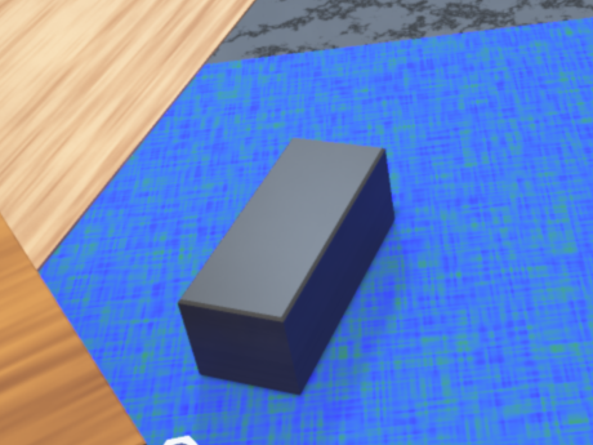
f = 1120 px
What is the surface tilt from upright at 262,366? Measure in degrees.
0 degrees
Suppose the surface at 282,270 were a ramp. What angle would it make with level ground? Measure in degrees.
0 degrees
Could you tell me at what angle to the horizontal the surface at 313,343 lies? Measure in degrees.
90 degrees
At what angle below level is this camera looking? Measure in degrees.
38 degrees
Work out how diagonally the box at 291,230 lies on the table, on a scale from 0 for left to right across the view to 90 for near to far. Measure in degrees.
67 degrees
